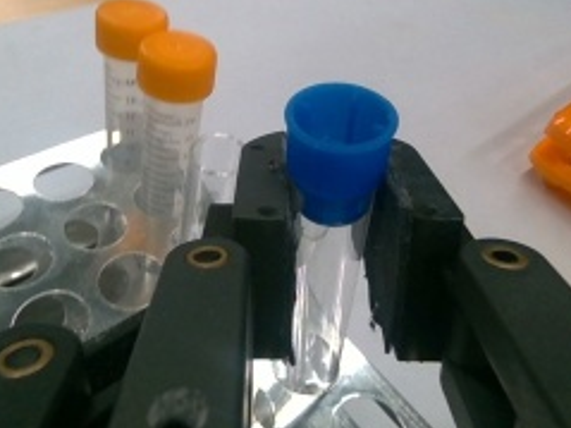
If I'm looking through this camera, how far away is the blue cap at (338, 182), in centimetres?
Roughly 8.9 centimetres from the viewpoint.

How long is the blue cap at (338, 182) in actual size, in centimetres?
I make the blue cap at (338, 182) about 2.6 centimetres.

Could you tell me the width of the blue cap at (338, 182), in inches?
It measures about 0.7 inches.

